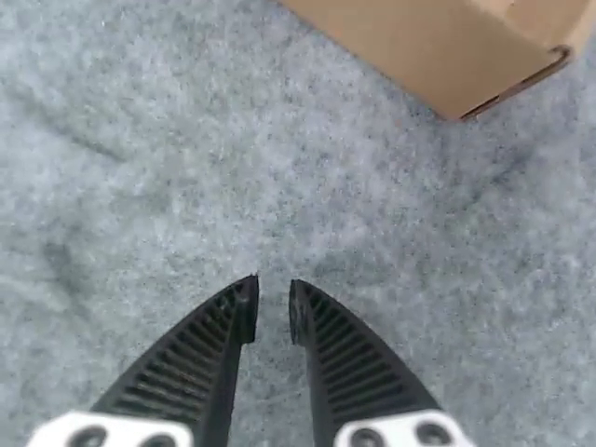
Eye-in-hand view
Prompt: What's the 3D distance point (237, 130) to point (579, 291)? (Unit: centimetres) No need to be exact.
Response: Straight line: 14 centimetres.

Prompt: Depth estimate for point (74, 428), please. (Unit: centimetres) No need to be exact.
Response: 7 centimetres.

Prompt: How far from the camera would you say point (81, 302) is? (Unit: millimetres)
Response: It's about 127 millimetres away.

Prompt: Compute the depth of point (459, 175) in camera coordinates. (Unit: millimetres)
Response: It's about 155 millimetres away.

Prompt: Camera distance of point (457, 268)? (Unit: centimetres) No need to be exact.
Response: Point (457, 268) sits about 15 centimetres away.

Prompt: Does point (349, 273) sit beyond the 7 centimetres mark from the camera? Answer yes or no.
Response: Yes

